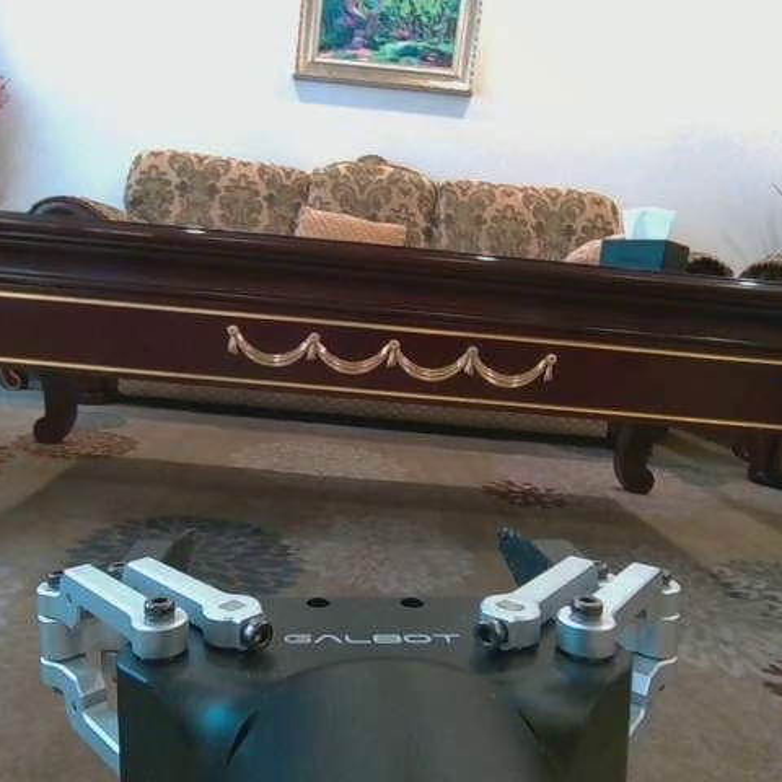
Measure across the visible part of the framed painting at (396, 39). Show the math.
True span ≈ 77.1 cm
Endpoints: (301, 30), (475, 47)
Span in the image = √((475 − 301)² + (47 − 30)²) = 175 px
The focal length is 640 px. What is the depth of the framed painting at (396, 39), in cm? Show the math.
Distance from the camera = focal length × true span ÷ span in the image = 640 × 77.1 ÷ 175 = 282.0 cm
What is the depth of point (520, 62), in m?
2.823
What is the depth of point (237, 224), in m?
2.577
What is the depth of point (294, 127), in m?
2.877
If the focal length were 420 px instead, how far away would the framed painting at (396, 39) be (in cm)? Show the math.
Distance from the camera = focal length × true span ÷ span in the image = 420 × 77.1 ÷ 175 = 185.0 cm
